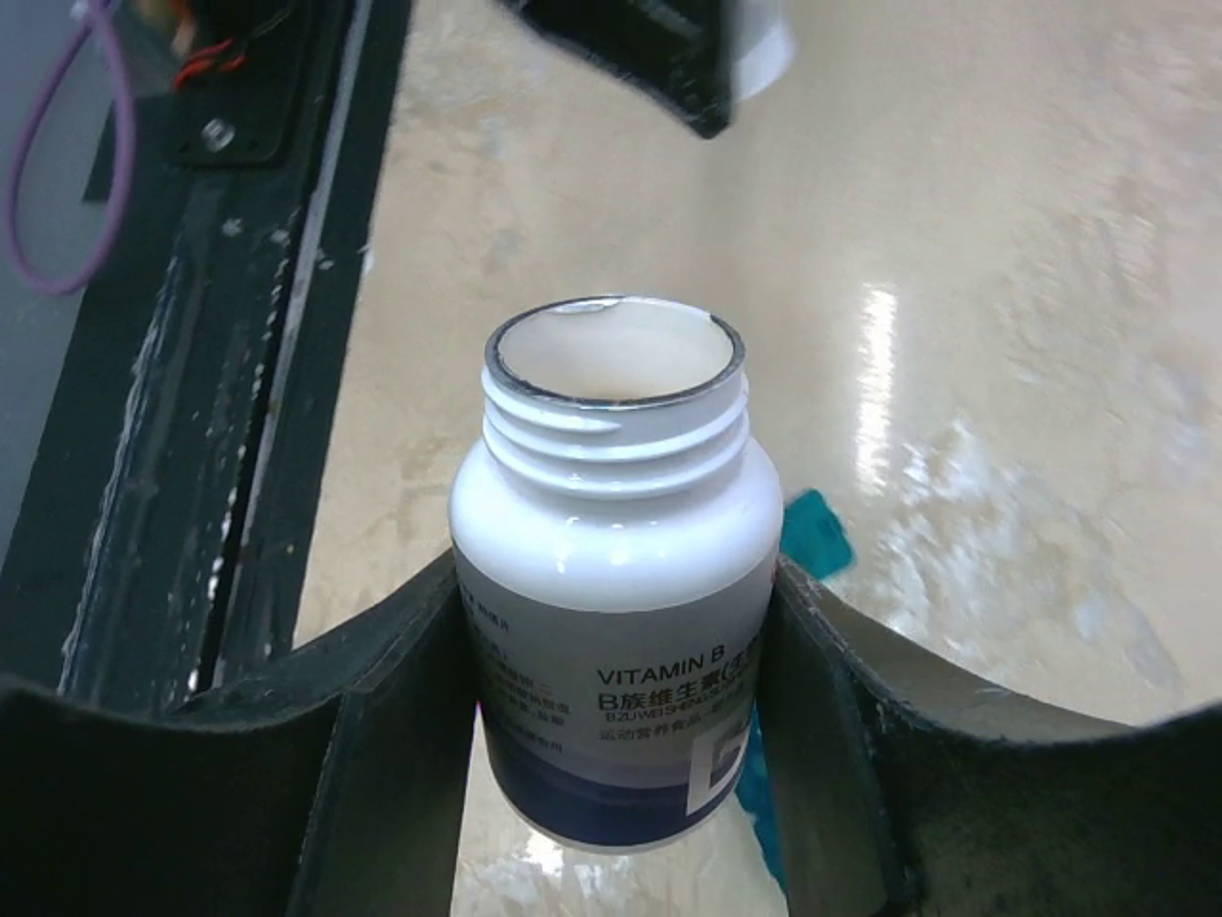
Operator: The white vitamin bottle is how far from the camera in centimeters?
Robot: 9.7cm.
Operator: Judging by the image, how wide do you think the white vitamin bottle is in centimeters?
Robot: 4.8cm.
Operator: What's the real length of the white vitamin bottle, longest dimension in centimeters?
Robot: 8.5cm.
